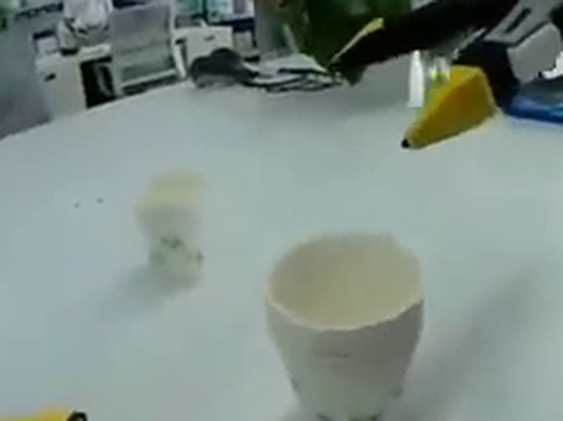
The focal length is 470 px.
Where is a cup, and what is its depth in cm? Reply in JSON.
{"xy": [348, 290], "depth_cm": 23.8}
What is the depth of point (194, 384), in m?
0.286
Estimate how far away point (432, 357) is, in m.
0.303
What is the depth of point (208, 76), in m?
1.119
